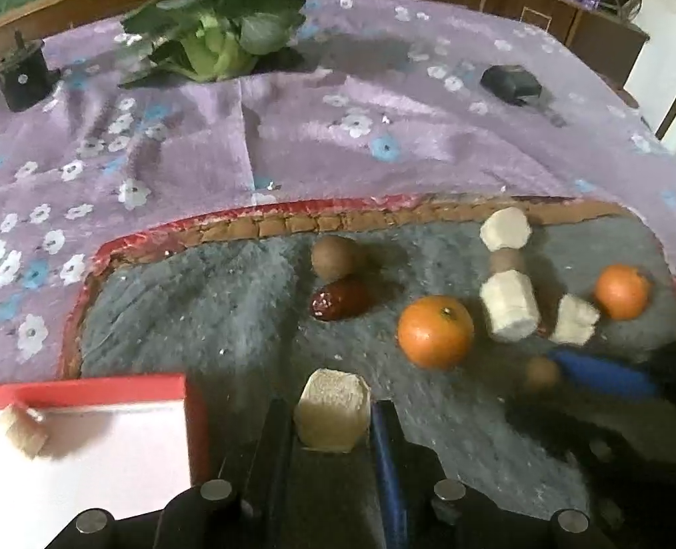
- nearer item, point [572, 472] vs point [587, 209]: point [572, 472]
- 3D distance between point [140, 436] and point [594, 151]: 41.3 centimetres
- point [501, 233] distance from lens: 21.6 centimetres
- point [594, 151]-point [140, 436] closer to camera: point [140, 436]
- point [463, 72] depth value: 38.0 centimetres
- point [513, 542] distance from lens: 6.1 centimetres
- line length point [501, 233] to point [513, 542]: 18.0 centimetres
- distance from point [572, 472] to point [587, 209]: 17.9 centimetres
